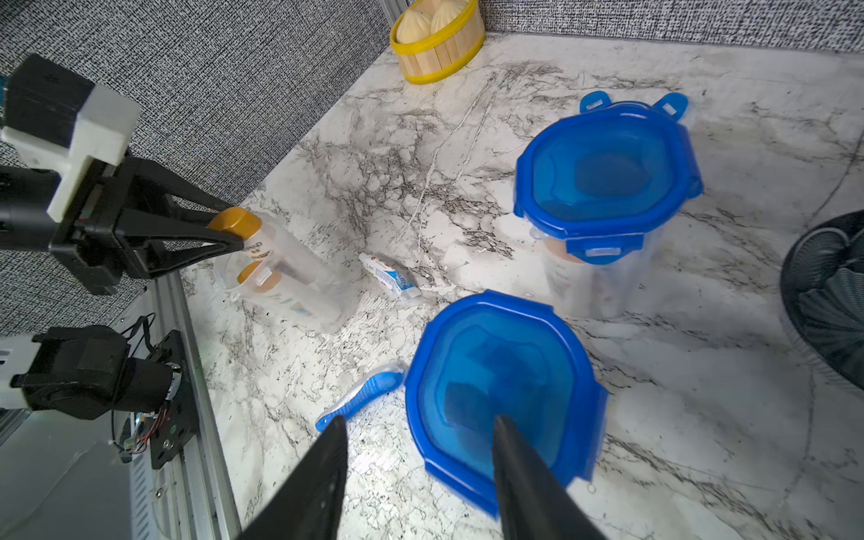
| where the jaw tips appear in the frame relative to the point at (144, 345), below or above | Below. |
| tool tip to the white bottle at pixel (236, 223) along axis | 7.0 inches. |
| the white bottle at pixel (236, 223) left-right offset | 6.3 inches to the left. |
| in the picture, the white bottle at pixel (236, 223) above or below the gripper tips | Above. |
